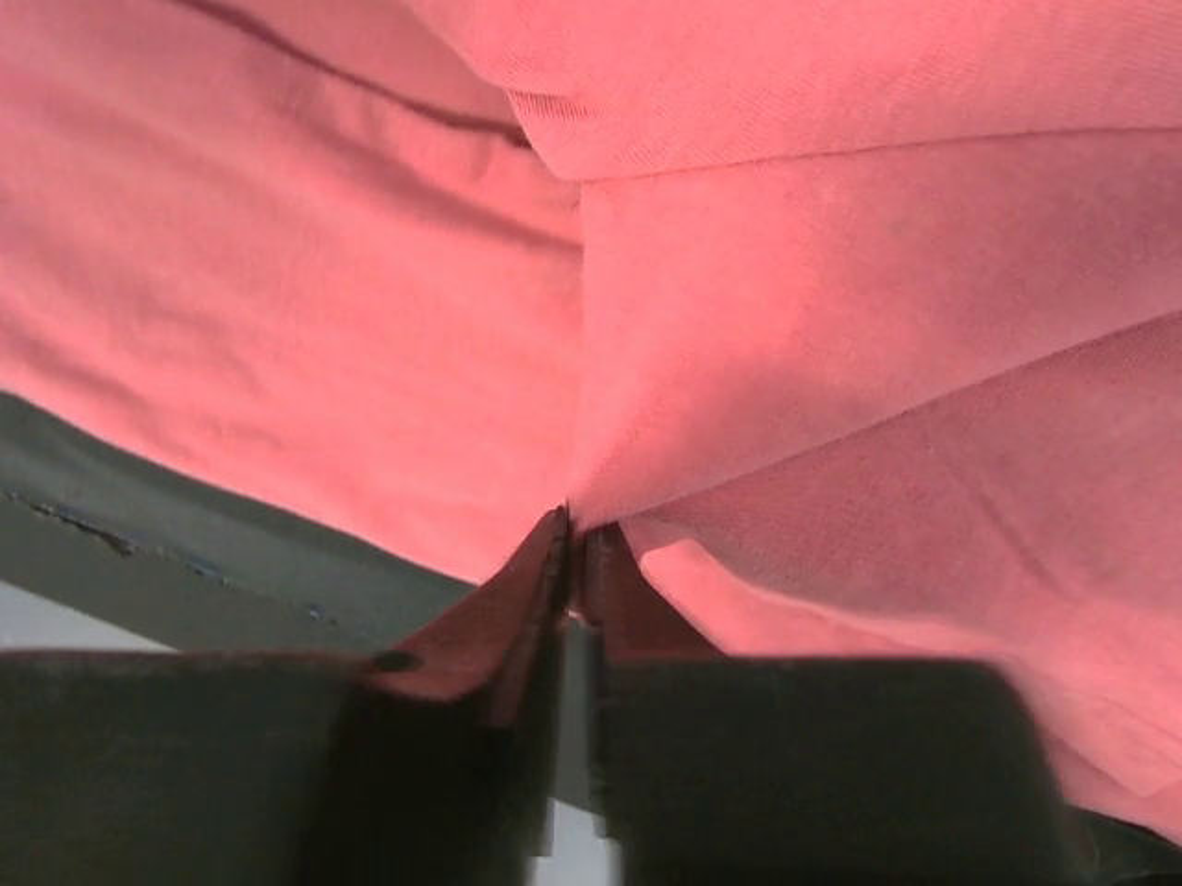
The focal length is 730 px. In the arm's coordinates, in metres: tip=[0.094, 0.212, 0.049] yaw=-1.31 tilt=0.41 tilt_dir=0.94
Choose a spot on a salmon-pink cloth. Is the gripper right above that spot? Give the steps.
Salmon-pink cloth: at (619, 453)
Going straight down, the gripper lands at: (628, 433)
Offset right in the picture ≈ 0.008 m
Offset up in the picture ≈ 0.020 m, ignoring height (the point only appears below the landing spot because of the viewpoint)
Picture right, in the arm's axes = (cos(yaw), sin(yaw)) = (cos(-1.31), sin(-1.31)) = (0.258, -0.966)
Picture up, in the arm's axes = (-sin(yaw), cos(yaw)) = (0.966, 0.258)
Move = offset right * picture right + offset up * picture up = 0.008 * (0.258, -0.966) + 0.020 * (0.966, 0.258) = (0.021, -0.003) m
Target = tip + move = (0.094, 0.212) + (0.021, -0.003) = (0.115, 0.209) m
Distance to move = sqrt(0.021^2 + (-0.003)^2) = 0.021 m
Lined up (within 0.02 m)? 0.021 >= 0.02, so no
